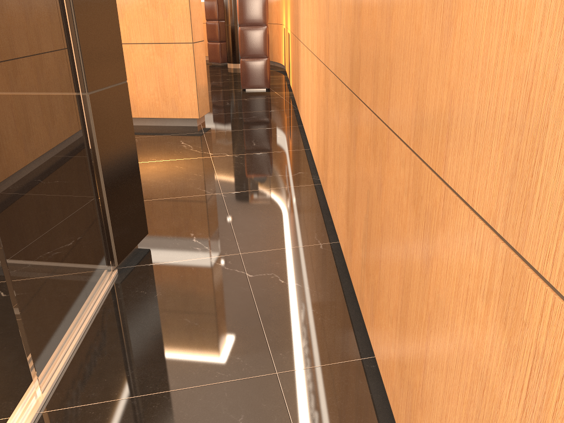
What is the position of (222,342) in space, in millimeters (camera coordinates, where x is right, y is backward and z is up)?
(-247, -2018, -541)

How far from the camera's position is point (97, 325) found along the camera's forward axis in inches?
84.3

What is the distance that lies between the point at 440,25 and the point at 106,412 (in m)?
1.57

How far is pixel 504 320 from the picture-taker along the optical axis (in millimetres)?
755

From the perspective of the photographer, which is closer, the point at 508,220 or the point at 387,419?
the point at 508,220

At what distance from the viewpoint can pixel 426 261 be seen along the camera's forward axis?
114cm

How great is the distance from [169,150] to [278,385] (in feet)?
11.2

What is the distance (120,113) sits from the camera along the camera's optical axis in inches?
98.0

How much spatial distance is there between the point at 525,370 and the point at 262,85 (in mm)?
7758

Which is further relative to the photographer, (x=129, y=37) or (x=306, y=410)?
(x=129, y=37)

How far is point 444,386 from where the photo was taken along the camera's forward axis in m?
1.04

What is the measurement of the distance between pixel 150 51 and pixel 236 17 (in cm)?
595

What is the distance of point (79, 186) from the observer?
7.00 ft

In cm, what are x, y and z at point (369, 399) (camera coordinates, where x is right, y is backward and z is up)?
(31, -171, -66)

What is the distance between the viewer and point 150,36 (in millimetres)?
5381

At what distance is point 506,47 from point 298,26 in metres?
5.08

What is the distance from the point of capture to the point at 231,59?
1122cm

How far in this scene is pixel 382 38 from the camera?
1.50 m

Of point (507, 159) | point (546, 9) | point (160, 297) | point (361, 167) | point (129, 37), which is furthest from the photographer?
point (129, 37)

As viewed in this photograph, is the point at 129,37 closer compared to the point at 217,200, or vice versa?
the point at 217,200

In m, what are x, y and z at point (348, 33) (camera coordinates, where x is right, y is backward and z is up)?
(0.29, -2.12, 0.77)

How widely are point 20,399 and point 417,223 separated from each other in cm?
152

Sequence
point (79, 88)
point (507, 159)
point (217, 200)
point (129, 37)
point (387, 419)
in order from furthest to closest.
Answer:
point (129, 37)
point (217, 200)
point (79, 88)
point (387, 419)
point (507, 159)
